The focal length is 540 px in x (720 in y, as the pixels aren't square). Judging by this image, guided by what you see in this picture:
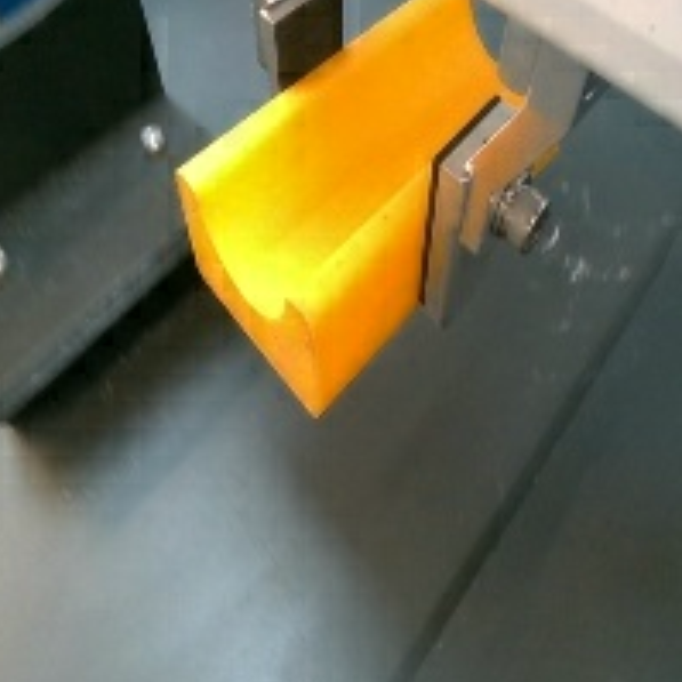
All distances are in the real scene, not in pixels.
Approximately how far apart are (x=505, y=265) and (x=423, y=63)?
0.085 metres

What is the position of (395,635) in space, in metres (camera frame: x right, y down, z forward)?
(0.016, 0.065, 0.158)

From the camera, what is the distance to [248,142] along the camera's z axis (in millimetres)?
132

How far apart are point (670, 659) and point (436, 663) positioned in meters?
0.056

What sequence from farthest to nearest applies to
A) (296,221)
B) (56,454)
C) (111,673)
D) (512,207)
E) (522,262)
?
1. (522,262)
2. (56,454)
3. (111,673)
4. (296,221)
5. (512,207)

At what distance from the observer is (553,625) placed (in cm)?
12.9

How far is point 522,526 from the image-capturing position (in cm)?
15.6

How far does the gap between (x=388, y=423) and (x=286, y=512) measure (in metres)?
0.042

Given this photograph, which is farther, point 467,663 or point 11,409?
point 11,409

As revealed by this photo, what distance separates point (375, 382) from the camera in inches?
7.70

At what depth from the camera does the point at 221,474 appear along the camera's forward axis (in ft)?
0.599

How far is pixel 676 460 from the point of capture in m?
0.138

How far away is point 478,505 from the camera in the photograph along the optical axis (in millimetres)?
174

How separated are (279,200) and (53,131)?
15.1cm

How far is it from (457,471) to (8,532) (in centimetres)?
14.8

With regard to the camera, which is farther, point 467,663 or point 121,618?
point 121,618

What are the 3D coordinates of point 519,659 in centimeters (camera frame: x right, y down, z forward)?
(4.3, 5.7, 12.9)

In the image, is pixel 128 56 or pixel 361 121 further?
pixel 128 56

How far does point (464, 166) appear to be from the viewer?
107mm

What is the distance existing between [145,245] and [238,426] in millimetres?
74

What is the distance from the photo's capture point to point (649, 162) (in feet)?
0.782

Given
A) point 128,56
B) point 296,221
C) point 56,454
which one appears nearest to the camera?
point 296,221

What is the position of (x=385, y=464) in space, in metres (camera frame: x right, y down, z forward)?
(0.015, 0.031, 0.182)
